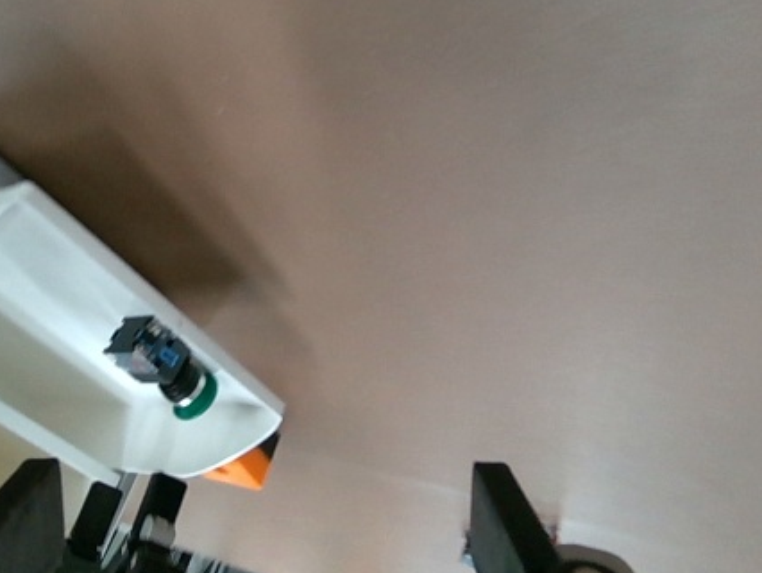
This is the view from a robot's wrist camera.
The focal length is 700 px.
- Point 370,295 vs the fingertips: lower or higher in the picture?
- higher
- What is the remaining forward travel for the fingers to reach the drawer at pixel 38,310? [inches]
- 14.2 inches
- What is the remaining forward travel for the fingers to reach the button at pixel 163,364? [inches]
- 11.2 inches
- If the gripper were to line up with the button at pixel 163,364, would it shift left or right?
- left
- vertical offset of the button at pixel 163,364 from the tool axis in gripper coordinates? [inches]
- down: 1.8 inches
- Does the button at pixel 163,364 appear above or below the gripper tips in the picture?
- above
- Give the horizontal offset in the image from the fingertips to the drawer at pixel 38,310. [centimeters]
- left: 19.7 centimeters
